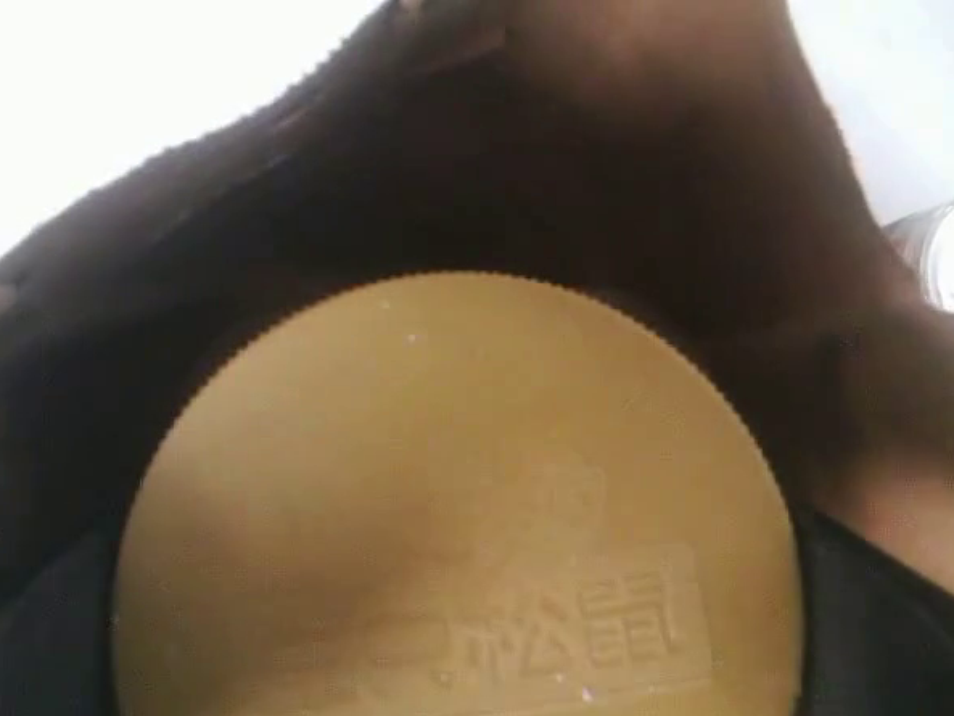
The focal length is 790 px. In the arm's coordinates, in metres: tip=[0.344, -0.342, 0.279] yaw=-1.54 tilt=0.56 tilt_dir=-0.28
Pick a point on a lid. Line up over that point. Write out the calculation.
Lid: pixel (454, 531)
Spot straight below the gripper: (463, 561)
Error right in the picture ≈ -0.005 m
Error up in the picture ≈ 0.005 m
Picture right, in the arm's axes = (cos(yaw), sin(yaw)) = (cos(-1.54), sin(-1.54)) = (0.031, -1.000)
Picture up, in the arm's axes = (-sin(yaw), cos(yaw)) = (1.000, 0.031)
Move = error right · picture right + error up · picture up = -0.005 · (0.031, -1.000) + 0.005 · (1.000, 0.031) = (0.005, 0.005) m
Target = tip + move = (0.344, -0.342) + (0.005, 0.005) = (0.349, -0.337) m
Distance to move = √(0.005² + 0.005²) = 0.007 m
Already lined up (within 0.02 m)? 0.007 < 0.02, so yes
